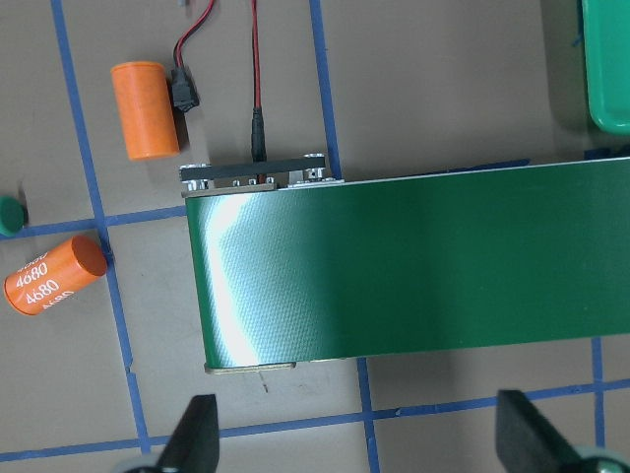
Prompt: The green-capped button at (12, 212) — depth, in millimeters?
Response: Approx. 436 mm

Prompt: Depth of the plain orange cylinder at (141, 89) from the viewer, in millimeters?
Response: Approx. 395 mm

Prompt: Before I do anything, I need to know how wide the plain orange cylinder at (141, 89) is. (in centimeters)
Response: Approx. 4.5 cm

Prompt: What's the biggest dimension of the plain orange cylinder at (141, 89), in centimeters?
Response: Approx. 8.2 cm

